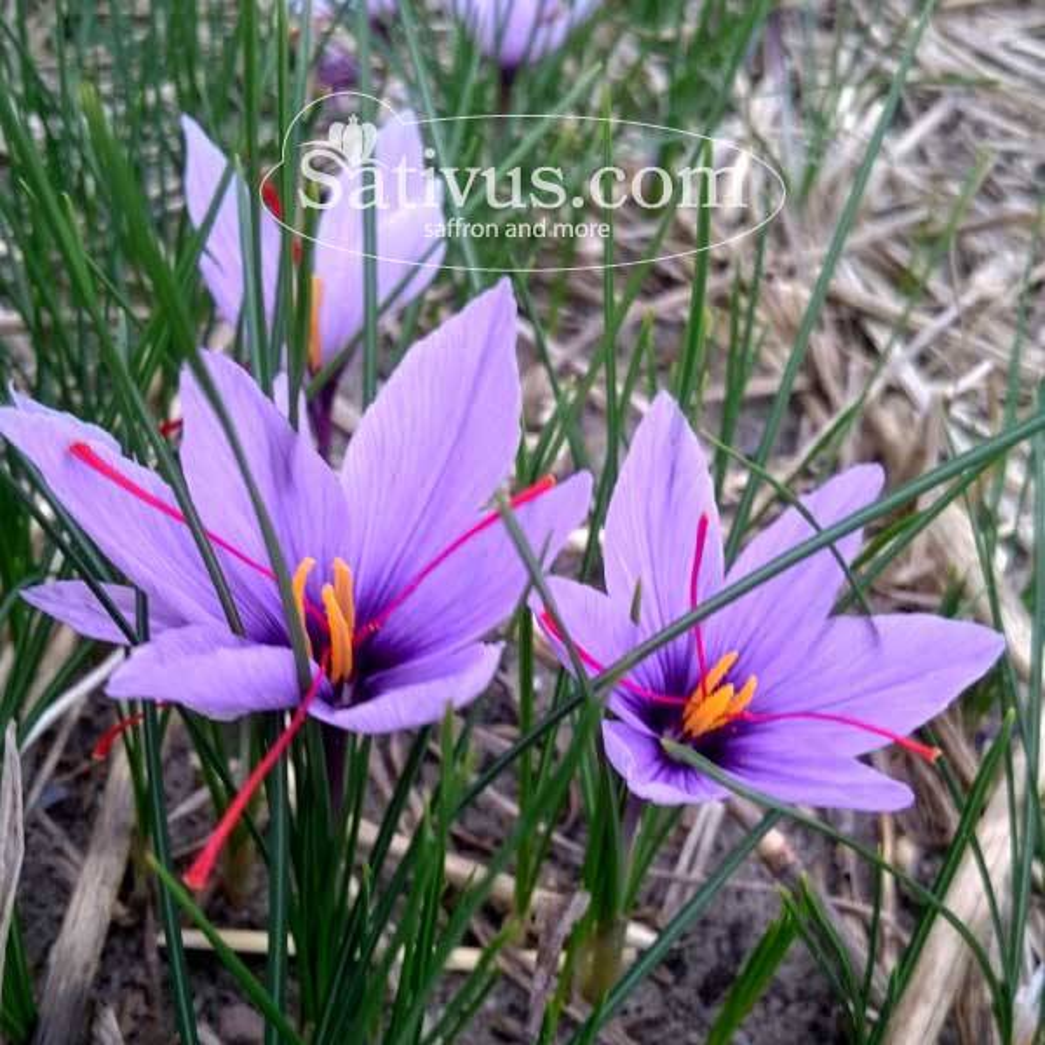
<question>How long is the red stigma at (169, 511) from one end to the other in mm? Reply in plain English.</question>
<answer>Probably 30 mm.</answer>
<question>From this photo, how wide is the crocus petal at (432, 448) in mm? Reply in plain English.</question>
<answer>Maybe 16 mm.</answer>
<question>Guess how far the red stigma at (169, 511) is from the lens. (in mm) Reply in plain English.</question>
<answer>Looks like 211 mm.</answer>
